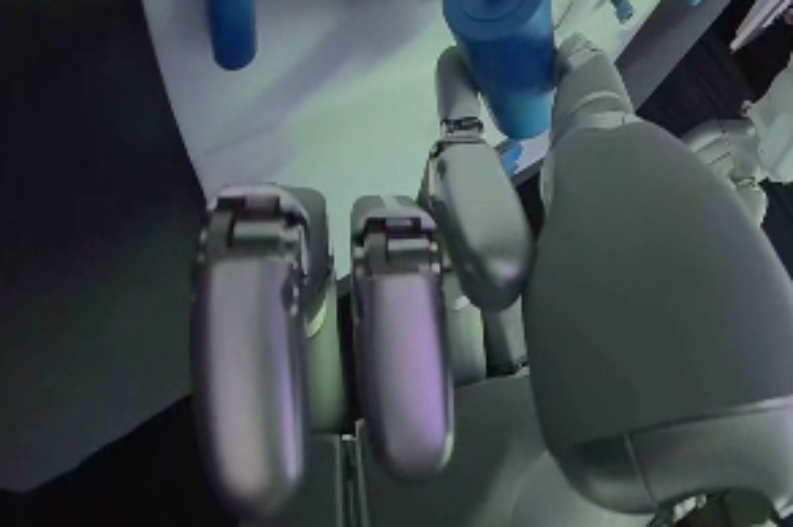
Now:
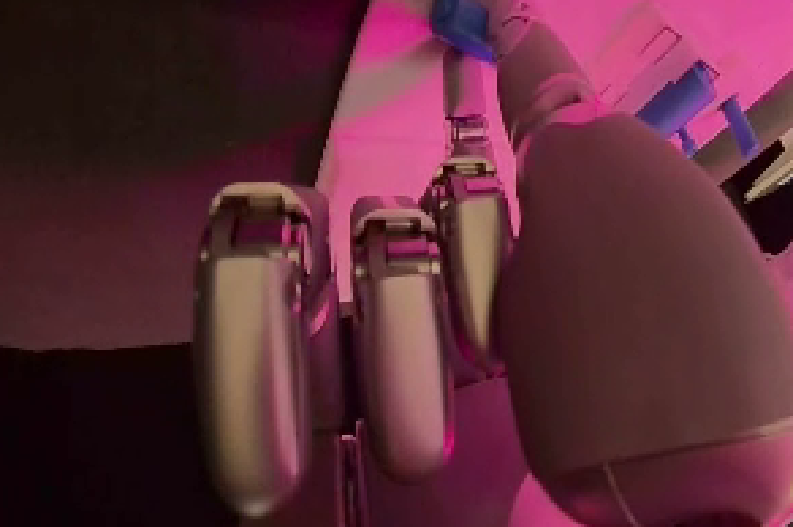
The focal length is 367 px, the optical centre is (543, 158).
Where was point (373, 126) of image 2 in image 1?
[229, 126]
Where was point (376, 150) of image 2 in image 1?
[247, 147]
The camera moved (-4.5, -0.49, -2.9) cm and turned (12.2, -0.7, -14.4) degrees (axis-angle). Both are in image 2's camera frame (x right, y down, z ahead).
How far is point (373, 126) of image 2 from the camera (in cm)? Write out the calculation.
Same point in image 1: (229, 126)
Lens distortion: too large to triangulate
Estimated depth ≈ 14.3 cm
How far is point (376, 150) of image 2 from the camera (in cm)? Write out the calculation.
Same point in image 1: (247, 147)
Lens distortion: too large to triangulate
Estimated depth ≈ 15.5 cm
